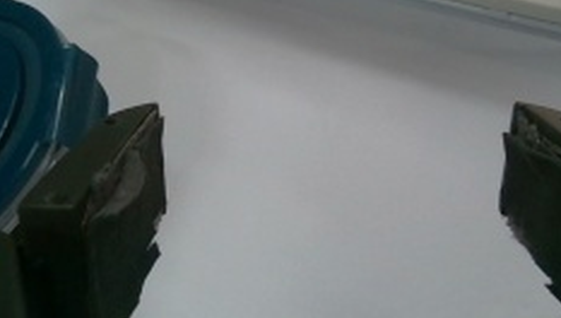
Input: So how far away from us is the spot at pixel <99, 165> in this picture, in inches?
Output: Roughly 3.1 in.
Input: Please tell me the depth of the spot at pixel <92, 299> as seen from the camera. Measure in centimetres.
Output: Somewhere near 7.3 cm.
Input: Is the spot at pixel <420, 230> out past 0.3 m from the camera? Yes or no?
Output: no
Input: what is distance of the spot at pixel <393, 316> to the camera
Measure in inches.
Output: 7.7 in, roughly.
